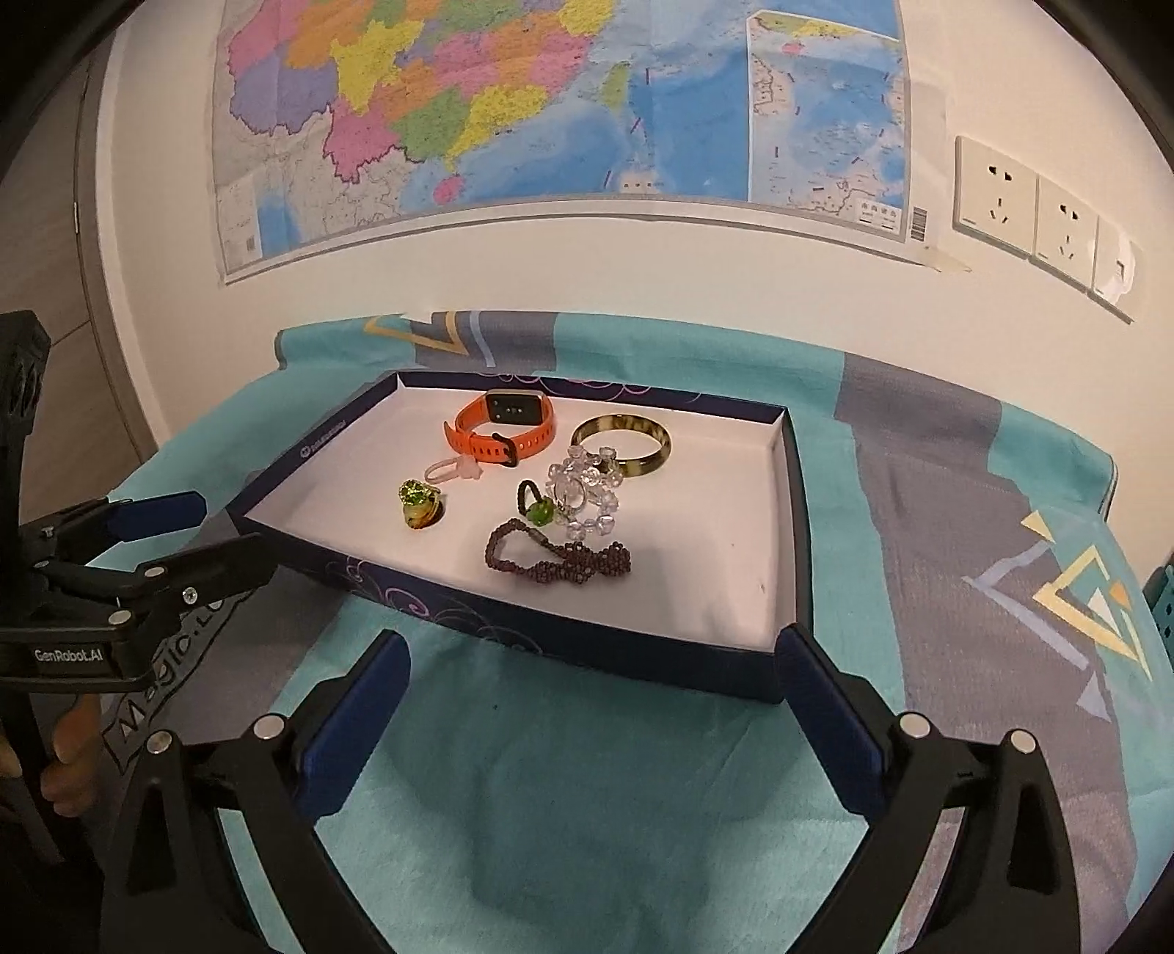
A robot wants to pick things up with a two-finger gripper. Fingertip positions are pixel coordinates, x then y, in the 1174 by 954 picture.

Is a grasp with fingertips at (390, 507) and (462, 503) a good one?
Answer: Yes

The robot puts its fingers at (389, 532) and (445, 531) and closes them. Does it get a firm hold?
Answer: No

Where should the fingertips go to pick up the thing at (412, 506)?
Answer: [[387, 525], [462, 498]]

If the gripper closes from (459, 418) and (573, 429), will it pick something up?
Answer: Yes

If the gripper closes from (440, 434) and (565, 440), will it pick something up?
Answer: Yes

